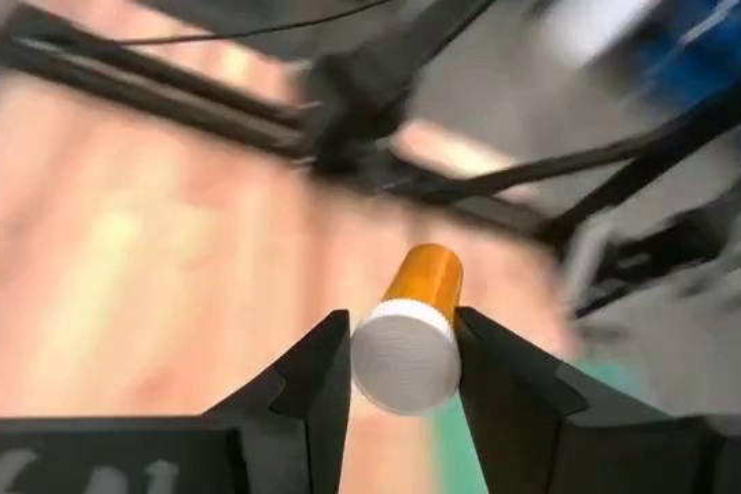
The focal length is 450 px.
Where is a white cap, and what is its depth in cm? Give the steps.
Pixel: (405, 350)
Opposite edges: (406, 299), (406, 415)
Size in the image = 415 - 299 = 116 px
True size ~ 2.6 cm
Distance from the camera = focal length * true size / size in the image = 450 * 2.6 / 116 = 10.1 cm
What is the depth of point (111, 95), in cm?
47.8
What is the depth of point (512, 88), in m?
2.513
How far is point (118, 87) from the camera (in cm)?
47.9
